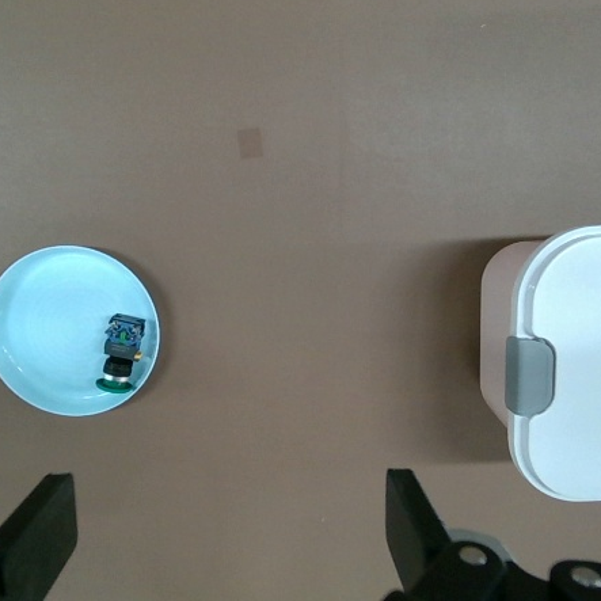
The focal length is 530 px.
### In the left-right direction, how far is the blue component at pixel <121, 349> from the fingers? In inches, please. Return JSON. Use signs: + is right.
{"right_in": -5.6}

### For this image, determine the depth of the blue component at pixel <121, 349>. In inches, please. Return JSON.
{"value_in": 21.4}

